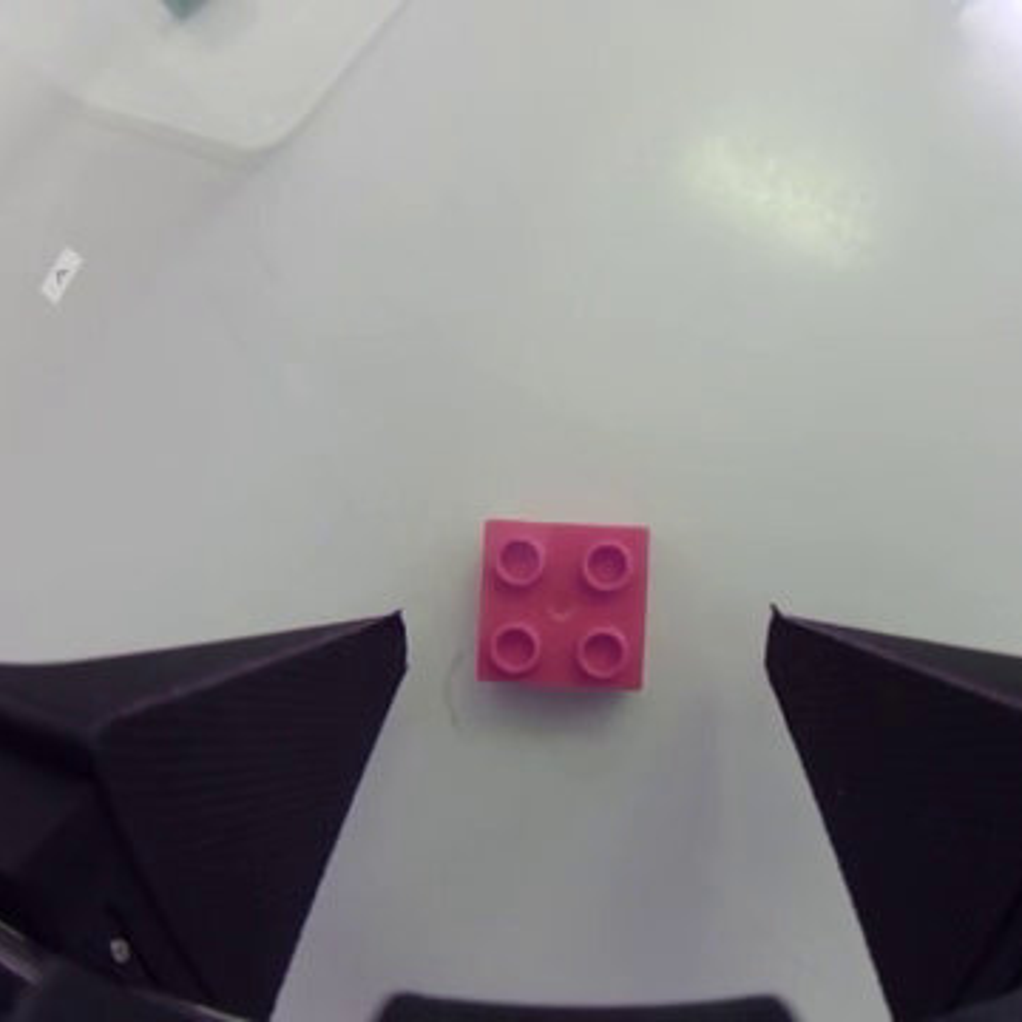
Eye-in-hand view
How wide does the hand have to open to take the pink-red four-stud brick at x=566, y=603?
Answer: About 32 millimetres, judging by the image.
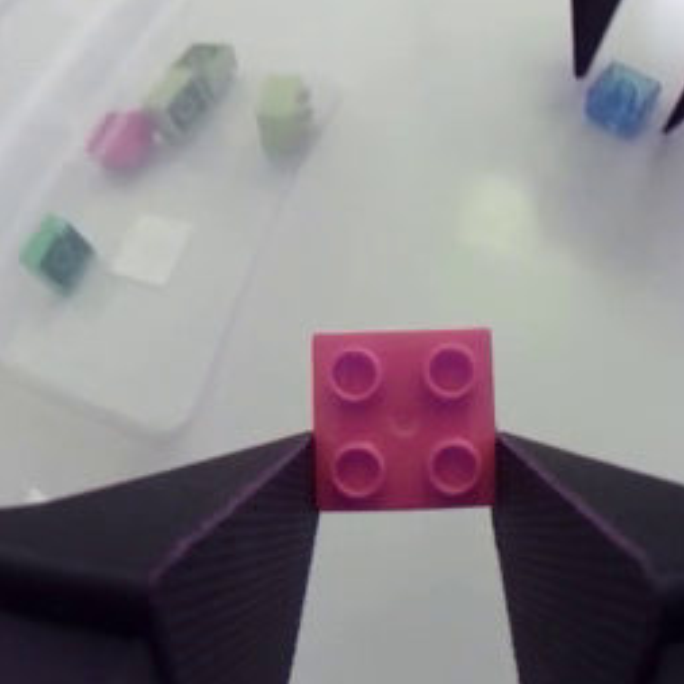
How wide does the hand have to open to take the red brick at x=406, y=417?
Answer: About 33 millimetres, judging by the image.
